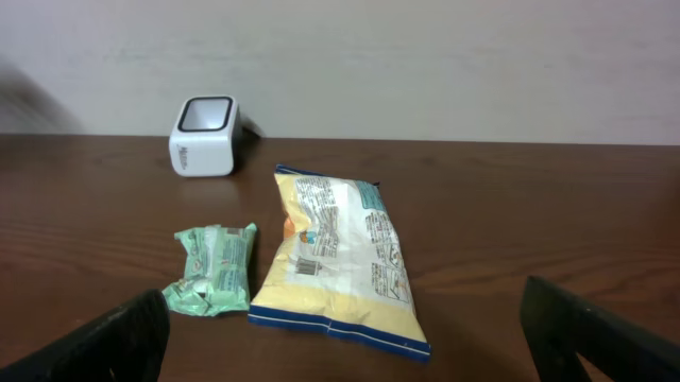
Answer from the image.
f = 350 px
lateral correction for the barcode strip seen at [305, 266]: left
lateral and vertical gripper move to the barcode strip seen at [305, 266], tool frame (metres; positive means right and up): -0.03, -0.09
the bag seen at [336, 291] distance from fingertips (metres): 0.16
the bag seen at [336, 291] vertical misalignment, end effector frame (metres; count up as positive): -0.10
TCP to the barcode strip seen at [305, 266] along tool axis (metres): 0.14
